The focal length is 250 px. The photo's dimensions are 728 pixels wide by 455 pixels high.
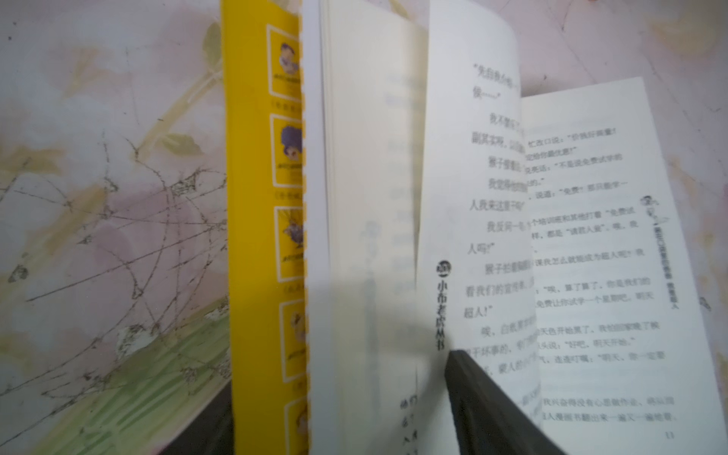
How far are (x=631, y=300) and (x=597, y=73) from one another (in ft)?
0.629

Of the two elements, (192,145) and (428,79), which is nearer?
(428,79)

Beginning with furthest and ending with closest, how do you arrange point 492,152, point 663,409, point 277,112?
point 663,409, point 492,152, point 277,112

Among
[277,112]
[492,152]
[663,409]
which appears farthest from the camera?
[663,409]

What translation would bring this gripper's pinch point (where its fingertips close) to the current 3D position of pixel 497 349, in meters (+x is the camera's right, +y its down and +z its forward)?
(0.054, -0.003, 0.006)

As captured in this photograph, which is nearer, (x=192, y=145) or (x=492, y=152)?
(x=492, y=152)

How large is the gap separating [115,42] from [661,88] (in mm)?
426

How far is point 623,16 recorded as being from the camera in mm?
233

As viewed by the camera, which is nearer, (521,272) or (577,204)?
(521,272)

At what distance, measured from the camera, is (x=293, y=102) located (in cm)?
7.9

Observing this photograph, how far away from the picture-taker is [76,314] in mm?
126

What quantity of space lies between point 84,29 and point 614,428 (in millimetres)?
334

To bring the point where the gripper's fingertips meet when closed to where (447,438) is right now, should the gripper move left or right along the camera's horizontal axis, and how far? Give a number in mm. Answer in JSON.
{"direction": "right", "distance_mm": 31}

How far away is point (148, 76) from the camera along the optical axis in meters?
0.141

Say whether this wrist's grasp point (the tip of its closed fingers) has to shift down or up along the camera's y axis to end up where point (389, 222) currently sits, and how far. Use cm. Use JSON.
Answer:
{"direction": "up", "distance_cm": 5.1}

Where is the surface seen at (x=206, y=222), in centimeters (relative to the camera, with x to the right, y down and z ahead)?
(-8.6, 0.0, 14.2)

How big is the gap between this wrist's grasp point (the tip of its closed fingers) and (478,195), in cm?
7.6

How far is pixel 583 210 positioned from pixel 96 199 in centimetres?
26.0

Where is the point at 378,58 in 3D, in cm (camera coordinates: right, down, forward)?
(0.6, -5.2, 8.6)

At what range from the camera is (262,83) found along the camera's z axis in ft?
0.251

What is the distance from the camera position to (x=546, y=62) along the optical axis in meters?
0.206

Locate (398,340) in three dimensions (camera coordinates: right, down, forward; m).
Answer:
(0.013, 0.037, 0.085)

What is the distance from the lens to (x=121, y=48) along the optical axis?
139 mm

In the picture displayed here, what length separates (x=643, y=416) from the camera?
124 mm

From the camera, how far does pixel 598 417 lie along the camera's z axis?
128mm

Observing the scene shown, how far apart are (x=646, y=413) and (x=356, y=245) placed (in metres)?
0.168

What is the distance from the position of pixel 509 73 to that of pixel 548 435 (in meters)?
0.170
